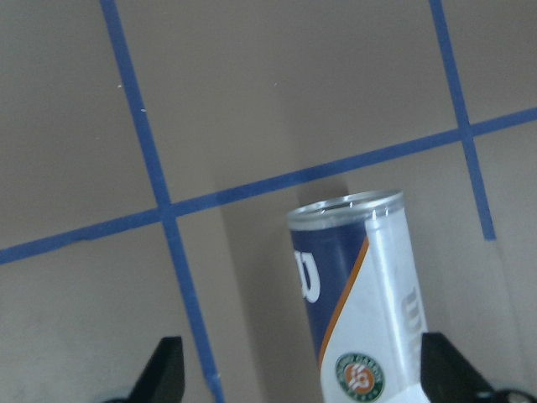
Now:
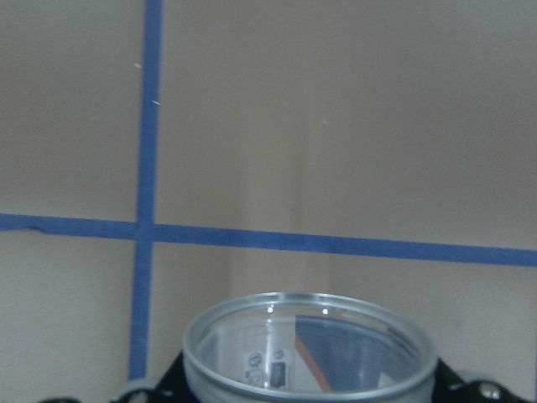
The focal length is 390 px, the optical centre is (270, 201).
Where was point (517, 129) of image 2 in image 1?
[392, 27]
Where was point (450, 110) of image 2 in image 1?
[334, 30]
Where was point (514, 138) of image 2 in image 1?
[393, 35]
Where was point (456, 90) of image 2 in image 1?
[333, 12]
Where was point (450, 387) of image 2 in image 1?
on the gripper
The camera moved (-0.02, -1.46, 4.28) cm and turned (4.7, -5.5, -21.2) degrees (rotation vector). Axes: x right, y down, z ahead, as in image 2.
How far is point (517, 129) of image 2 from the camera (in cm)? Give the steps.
In image 1: (392, 27)
Lens distortion: small
Without the rotation = (392, 27) rotated by (-4.7, 5.5, 21.2) degrees = (480, 120)
Shift in x = 480 - 517 = -37 px
Pixels from centre = 480 - 270 = 210 px
Depth = (focal length * move right - pixels from centre * move ahead) / shift = (390 * (-0.02) - 210 * 4.28) / (-37) = (-7.8 - 898.8) / (-37) = -906.6 / (-37) = 24.5 cm
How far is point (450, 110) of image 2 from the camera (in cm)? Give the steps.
In image 1: (334, 30)
Lens distortion: small
Without the rotation = (334, 30) rotated by (-4.7, 5.5, 21.2) degrees = (422, 103)
Shift in x = 422 - 450 = -28 px
Pixels from centre = 422 - 270 = 152 px
Depth = (focal length * move right - pixels from centre * move ahead) / shift = (390 * (-0.02) - 152 * 4.28) / (-28) = (-7.8 - 650.56) / (-28) = -658.36 / (-28) = 23.5 cm
